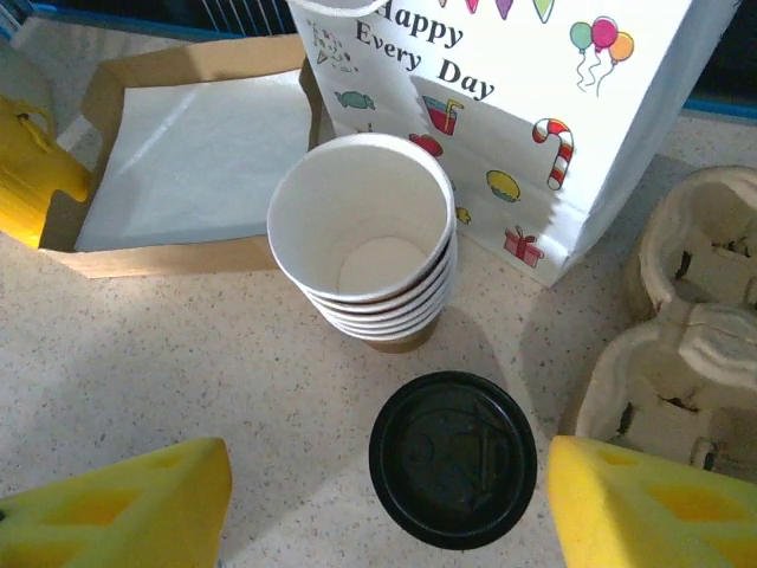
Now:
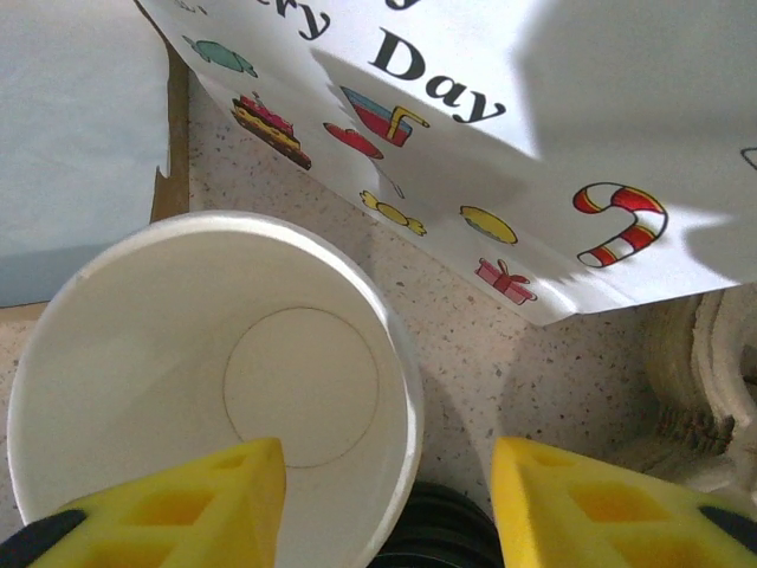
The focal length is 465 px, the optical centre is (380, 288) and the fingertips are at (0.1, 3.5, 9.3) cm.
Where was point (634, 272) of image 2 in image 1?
[574, 184]
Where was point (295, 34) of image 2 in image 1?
[403, 69]
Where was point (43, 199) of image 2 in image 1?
[225, 198]
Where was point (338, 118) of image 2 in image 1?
[418, 126]
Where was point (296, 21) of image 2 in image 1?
[405, 62]
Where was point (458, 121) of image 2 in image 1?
[476, 100]
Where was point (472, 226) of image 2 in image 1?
[495, 194]
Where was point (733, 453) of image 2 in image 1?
[661, 319]
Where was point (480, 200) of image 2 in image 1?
[495, 161]
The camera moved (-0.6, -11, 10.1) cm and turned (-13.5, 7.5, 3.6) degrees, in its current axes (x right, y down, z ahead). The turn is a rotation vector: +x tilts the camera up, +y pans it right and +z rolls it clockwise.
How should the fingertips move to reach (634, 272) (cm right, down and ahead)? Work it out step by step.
Match in image 1: (574, 184)
Lens distortion: small
Without the rotation = (574, 184) rotated by (13.5, -7.5, -3.6) degrees = (509, 57)
Parallax in y = 57 − 272 = -215 px
Pixels from centre = 57 − 288 = -231 px
Depth = (focal length × move down − pixels from centre × move ahead) ÷ parallax = (465 × (-11) − (-231) × 10.1) ÷ (-215) = (-5115 − (-2333.1)) ÷ (-215) = -2781.9 ÷ (-215) = 12.9 cm
Right of the camera = (x − centre x) × depth ÷ focal length = (634 − 380) × 12.9 ÷ 465 = 7.0 cm
Down from the camera = (y − centre y) × depth ÷ focal length = (272 − 288) × 12.9 ÷ 465 = -0.4 cm
Offset = (right, down, depth) − fingertips = (7.0, -0.4, 12.9) − (0.1, 3.5, 9.3) = (6.9, -3.9, 3.6) cm
Is that point where the fingertips would close? no
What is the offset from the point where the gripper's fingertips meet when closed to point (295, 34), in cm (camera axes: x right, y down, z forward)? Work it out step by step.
Match in image 1: (403, 69)
Lens distortion: small
Without the rotation = (403, 69) rotated by (13.5, -7.5, -3.6) degrees = (321, -85)
Parallax in y = -85 − 34 = -119 px
Pixels from centre = -85 − 288 = -373 px
Depth = (focal length × move down − pixels from centre × move ahead) ÷ parallax = (465 × (-11) − (-373) × 10.1) ÷ (-119) = (-5115 − (-3767.3)) ÷ (-119) = -1347.7 ÷ (-119) = 11.3 cm
Right of the camera = (x − centre x) × depth ÷ focal length = (295 − 380) × 11.3 ÷ 465 = -2.1 cm
Down from the camera = (y − centre y) × depth ÷ focal length = (34 − 288) × 11.3 ÷ 465 = -6.2 cm
Offset = (right, down, depth) − fingertips = (-2.1, -6.2, 11.3) − (0.1, 3.5, 9.3) = (-2.2, -9.7, 2.0) cm
Is that point where the fingertips would close? no
